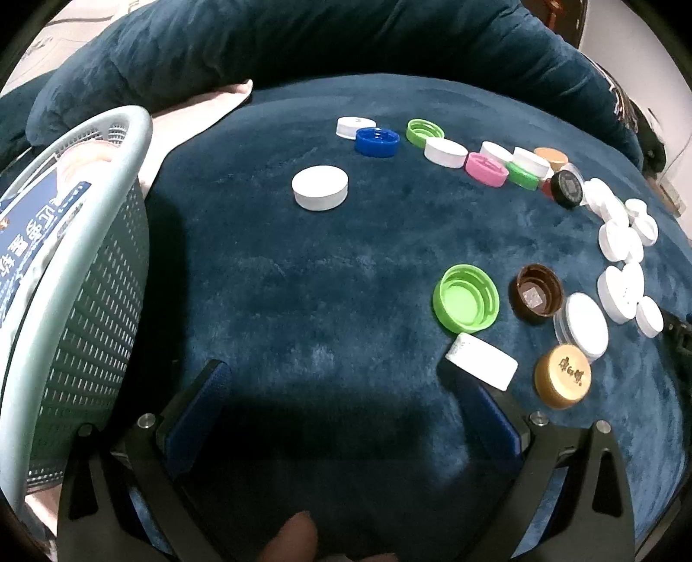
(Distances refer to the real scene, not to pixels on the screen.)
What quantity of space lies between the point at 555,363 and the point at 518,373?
0.058 feet

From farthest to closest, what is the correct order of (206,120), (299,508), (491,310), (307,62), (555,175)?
(307,62), (206,120), (555,175), (491,310), (299,508)

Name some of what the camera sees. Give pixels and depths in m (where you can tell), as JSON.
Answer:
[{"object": "gold cap", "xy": [562, 377], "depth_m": 0.080}, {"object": "pale green perforated basket", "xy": [73, 282]}, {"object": "green cap", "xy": [466, 298], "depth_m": 0.108}, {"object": "white cap", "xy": [482, 360], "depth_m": 0.085}, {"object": "dark blue plush cushion", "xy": [302, 282], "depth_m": 0.113}, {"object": "brown cap", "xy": [536, 294], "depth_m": 0.111}]

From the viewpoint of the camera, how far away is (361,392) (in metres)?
0.090

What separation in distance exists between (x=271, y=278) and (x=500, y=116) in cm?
39.5

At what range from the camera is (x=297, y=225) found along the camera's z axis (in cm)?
13.0

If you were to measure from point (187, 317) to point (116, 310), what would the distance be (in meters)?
0.035

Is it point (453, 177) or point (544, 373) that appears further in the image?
point (453, 177)

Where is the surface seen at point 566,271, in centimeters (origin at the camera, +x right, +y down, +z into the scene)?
(13.1, -1.0, 11.7)

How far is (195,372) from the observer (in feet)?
0.296

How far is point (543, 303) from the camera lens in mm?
108

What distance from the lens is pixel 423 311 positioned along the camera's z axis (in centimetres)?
10.7

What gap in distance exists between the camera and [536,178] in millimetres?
148

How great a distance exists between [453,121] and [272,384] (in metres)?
0.308

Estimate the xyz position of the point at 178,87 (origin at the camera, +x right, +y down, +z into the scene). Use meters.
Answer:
(-0.278, -0.336, 0.282)

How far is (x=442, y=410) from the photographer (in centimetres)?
8.5

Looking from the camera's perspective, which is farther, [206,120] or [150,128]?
[206,120]

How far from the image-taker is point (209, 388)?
0.260 feet
